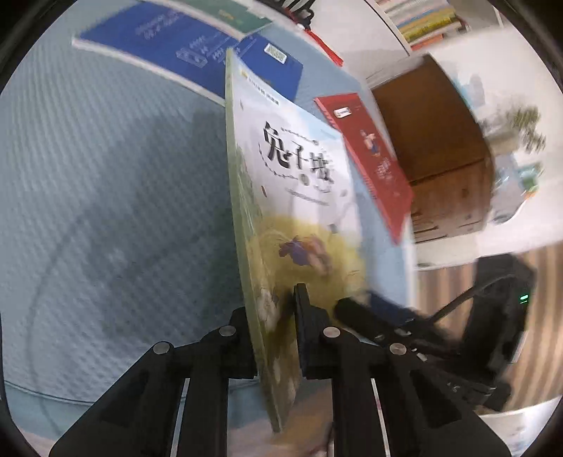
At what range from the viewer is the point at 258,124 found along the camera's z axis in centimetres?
13.9

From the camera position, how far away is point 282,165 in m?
0.149

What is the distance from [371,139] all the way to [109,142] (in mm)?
328

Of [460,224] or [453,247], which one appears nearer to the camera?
[460,224]

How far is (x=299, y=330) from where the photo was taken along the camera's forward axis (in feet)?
0.257

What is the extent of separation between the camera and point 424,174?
412 millimetres

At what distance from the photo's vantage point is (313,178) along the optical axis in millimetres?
171

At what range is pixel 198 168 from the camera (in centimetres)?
11.7

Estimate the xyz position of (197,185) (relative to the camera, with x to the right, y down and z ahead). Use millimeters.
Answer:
(-47, -28, 115)

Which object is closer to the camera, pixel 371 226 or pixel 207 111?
pixel 207 111

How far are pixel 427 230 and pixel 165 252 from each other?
1.202 metres

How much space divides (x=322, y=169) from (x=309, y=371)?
162 mm

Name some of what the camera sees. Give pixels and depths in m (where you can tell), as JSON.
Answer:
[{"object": "pale blue quilted mat", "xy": [105, 210], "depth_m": 0.081}, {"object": "green book", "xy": [229, 12]}, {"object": "picture book", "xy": [299, 196], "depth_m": 0.155}, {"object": "red book", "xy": [372, 154], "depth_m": 0.276}, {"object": "blue book", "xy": [183, 52]}]

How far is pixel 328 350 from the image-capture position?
2.68 inches

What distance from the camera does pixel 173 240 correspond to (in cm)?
10.2

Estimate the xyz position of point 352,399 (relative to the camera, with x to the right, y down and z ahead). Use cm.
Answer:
(1.9, 4.3, 4.2)

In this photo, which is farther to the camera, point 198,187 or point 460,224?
point 460,224
